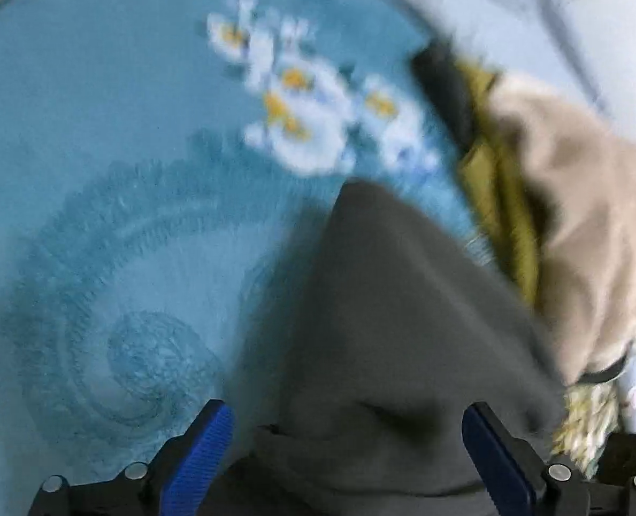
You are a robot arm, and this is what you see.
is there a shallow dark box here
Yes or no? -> No.
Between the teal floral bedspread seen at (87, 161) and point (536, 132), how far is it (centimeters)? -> About 35.3 cm.
